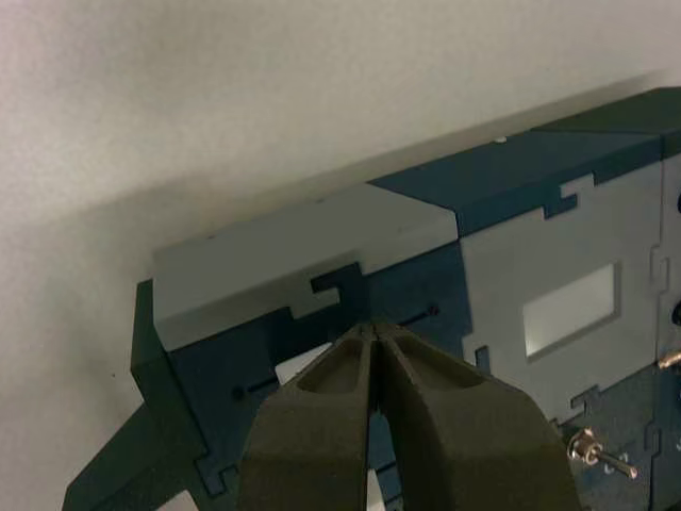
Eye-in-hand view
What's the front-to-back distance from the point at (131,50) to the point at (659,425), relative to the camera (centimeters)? Roughly 5.2 centimetres
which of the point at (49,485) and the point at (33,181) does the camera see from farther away The point at (49,485)
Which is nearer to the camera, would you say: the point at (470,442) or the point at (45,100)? The point at (470,442)
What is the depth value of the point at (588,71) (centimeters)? Roughly 26.6 centimetres
